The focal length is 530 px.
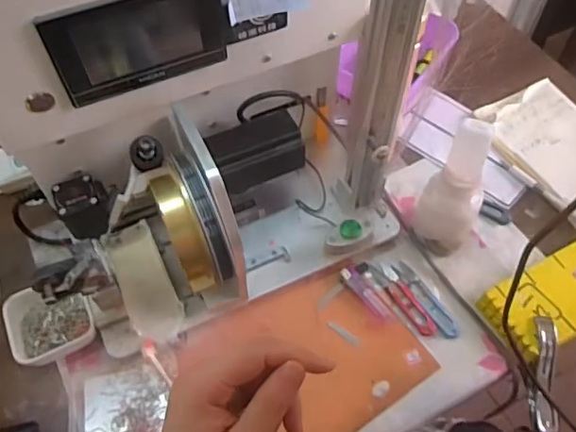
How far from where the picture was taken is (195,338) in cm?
55.4

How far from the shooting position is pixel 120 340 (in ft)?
1.782

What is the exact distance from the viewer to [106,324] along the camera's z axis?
544mm

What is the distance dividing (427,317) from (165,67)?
36.9cm

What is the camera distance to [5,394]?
0.522 m

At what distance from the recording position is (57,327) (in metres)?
0.557

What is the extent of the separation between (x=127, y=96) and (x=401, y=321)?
1.180 feet

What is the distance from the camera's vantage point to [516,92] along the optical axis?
749 millimetres

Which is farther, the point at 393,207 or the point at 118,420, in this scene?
the point at 393,207

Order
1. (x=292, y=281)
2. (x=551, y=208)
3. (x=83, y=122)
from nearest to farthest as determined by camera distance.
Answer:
1. (x=83, y=122)
2. (x=292, y=281)
3. (x=551, y=208)

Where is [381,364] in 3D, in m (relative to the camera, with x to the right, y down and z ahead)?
(0.096, 0.154, 0.547)

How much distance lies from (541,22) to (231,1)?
1022 mm

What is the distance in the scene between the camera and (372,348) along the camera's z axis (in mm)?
557

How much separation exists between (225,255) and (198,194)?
5.4 cm

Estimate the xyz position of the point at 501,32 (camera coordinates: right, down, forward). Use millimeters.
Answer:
(334, -287, 826)

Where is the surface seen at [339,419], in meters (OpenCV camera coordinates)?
(0.050, 0.199, 0.517)

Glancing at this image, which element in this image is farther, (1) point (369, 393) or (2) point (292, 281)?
(2) point (292, 281)

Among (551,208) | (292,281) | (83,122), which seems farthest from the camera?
(551,208)

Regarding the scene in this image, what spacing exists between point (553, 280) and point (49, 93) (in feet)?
1.748

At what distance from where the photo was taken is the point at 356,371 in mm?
543

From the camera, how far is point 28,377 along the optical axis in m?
0.529

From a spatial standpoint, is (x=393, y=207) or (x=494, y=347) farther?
(x=393, y=207)

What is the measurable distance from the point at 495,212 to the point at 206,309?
0.366 m
